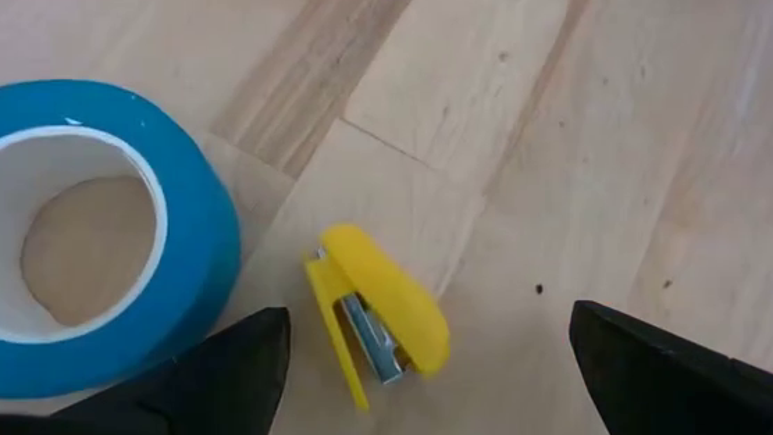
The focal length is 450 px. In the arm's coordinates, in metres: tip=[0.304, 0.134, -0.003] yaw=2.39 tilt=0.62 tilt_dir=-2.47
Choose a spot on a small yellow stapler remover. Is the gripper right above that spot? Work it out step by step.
Small yellow stapler remover: pixel (373, 300)
Spot straight below the gripper: (429, 319)
Error right in the picture ≈ -0.015 m
Error up in the picture ≈ 0.003 m
Picture right, in the arm's axes = (cos(yaw), sin(yaw)) = (cos(2.39), sin(2.39)) = (-0.731, 0.683)
Picture up, in the arm's axes = (-sin(yaw), cos(yaw)) = (-0.683, -0.731)
Move = error right * picture right + error up * picture up = -0.015 * (-0.731, 0.683) + 0.003 * (-0.683, -0.731) = (0.009, -0.012) m
Target = tip + move = (0.304, 0.134) + (0.009, -0.012) = (0.313, 0.122) m
Distance to move = sqrt(0.009^2 + (-0.012)^2) = 0.015 m
Lined up (within 0.02 m)? 0.015 < 0.02, so yes
